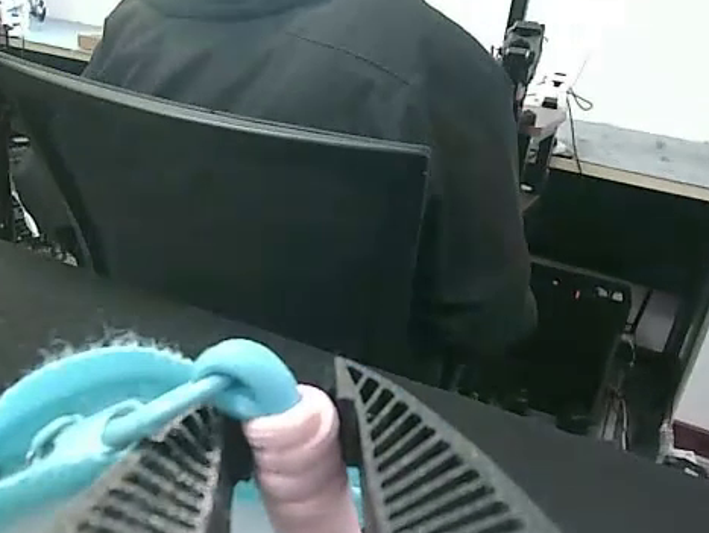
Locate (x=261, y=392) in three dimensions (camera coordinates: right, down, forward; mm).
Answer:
(-16, 22, 122)

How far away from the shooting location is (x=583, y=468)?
17.26 inches

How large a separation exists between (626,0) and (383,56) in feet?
3.838

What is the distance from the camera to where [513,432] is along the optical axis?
0.465 metres

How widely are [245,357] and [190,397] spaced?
0.038ft

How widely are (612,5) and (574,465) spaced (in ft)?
4.518

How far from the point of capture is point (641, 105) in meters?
1.566

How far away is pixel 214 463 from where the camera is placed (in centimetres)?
10.6

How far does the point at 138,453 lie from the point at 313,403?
33 millimetres

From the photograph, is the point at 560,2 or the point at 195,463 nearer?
the point at 195,463

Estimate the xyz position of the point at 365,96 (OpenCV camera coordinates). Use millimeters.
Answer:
(9, -146, 588)

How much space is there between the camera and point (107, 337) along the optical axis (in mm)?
515

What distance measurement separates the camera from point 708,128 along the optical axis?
1.509 m

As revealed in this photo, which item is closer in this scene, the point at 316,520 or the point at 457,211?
the point at 316,520

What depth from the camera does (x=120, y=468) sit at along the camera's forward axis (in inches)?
3.97

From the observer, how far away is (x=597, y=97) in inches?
63.24

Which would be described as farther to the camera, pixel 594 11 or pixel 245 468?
pixel 594 11

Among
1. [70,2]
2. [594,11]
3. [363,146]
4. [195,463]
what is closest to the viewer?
[195,463]

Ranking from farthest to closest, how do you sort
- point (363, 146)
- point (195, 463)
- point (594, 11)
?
point (594, 11) > point (363, 146) > point (195, 463)

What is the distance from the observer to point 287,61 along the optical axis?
0.602m

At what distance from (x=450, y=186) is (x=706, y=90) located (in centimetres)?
113.9

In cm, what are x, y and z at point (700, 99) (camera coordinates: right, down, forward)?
(74.9, -36.2, 150.1)
